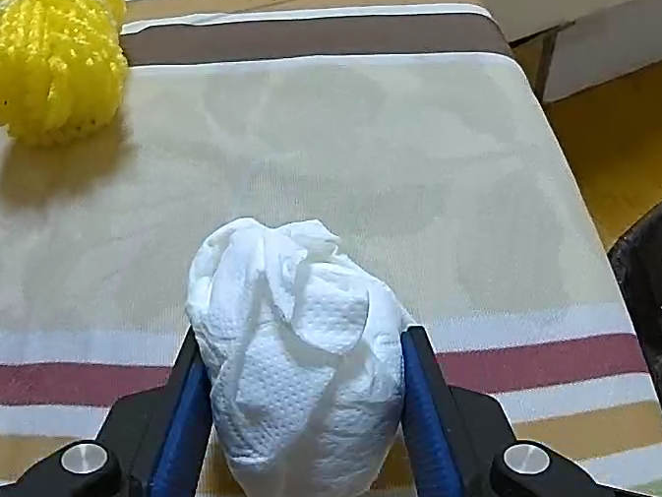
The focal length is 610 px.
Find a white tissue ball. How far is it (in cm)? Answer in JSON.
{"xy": [301, 388], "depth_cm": 10.0}
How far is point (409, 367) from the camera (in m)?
0.105
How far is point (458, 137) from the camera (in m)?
0.192
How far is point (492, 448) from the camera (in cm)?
8.1
